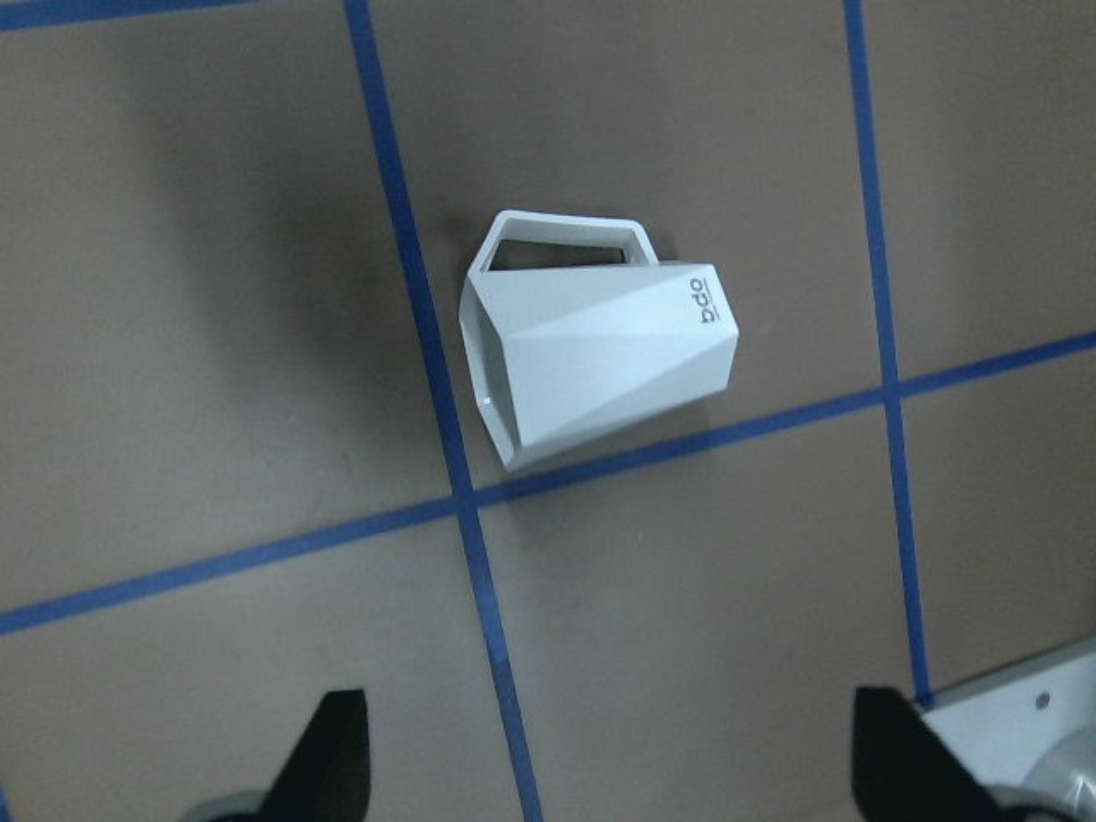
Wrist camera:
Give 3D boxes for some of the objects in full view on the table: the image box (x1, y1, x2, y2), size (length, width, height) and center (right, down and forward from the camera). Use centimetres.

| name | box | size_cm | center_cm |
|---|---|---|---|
| white plastic holder | [459, 211, 738, 469] | [10.7, 9.9, 7.7] | [1.9, -4.1, 34.4] |

